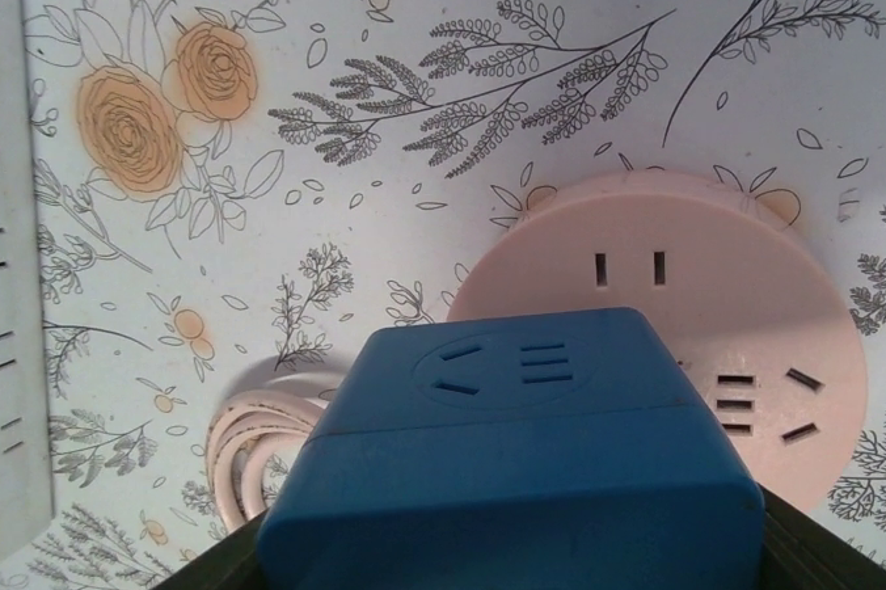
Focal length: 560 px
Which way does the blue cube plug located at (519, 488) need to move relative to the camera to reach the round pink socket located at (654, 241), farther or closer?
A: farther B: closer
A: farther
The round pink socket located at (654, 241) is where the blue cube plug located at (519, 488) has to end up. Which way does it move, left or right?
A: right B: left
A: right
Looking at the picture, is the blue cube plug located at (519, 488) down or up from the round pink socket located at (654, 241)? Just say which.
A: down B: up
A: down
